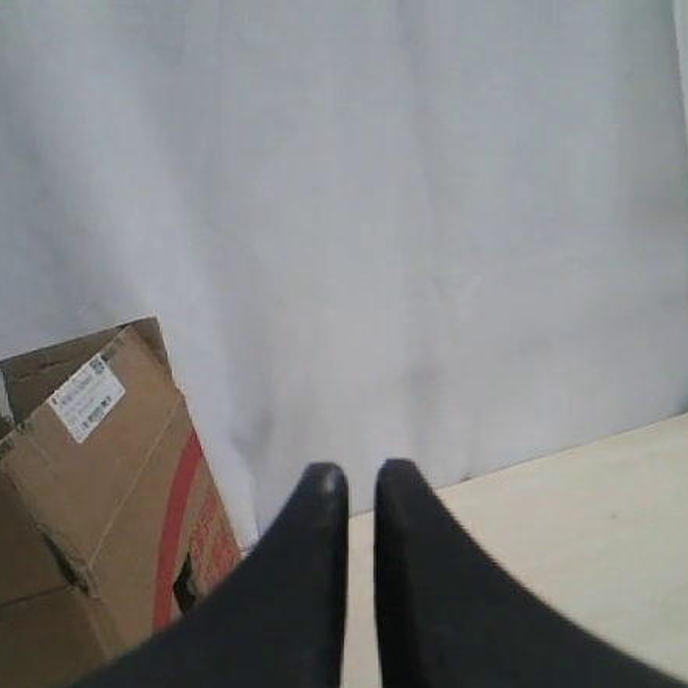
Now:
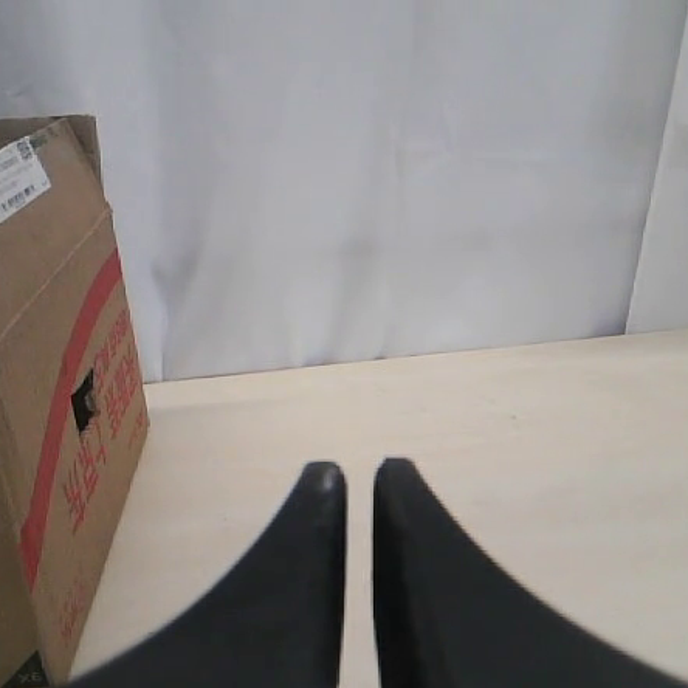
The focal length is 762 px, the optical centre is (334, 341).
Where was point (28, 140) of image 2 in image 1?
[100, 356]
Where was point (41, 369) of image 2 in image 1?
[139, 568]
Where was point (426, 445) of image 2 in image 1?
[530, 563]
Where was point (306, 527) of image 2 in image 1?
on the gripper
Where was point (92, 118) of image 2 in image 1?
[154, 319]
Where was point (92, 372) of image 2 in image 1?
[189, 556]
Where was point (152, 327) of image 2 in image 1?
[241, 494]
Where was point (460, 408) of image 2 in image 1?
[559, 516]
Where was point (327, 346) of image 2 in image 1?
hidden
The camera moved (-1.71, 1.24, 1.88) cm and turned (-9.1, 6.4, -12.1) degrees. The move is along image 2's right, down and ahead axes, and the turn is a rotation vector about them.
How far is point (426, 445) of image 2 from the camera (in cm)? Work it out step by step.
Match in image 1: (530, 563)
Lens distortion: small
With the camera's turn undone = (530, 563) rotated by (9.1, -6.4, 12.1) degrees = (401, 459)
Parallax in x = 401 - 426 = -25 px
Pixels from centre = 401 - 334 = 67 px
Depth = (focal length * move right - pixels from centre * move ahead) / parallax = (762 * (-1.71) - 67 * 1.88) / (-25) = (-1303.02 - 125.96) / (-25) = -1428.98 / (-25) = 57.2 cm
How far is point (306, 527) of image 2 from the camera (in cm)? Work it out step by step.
Match in image 1: it moves with the camera, so can't triangulate
Depth by eye ≈ 9.2 cm
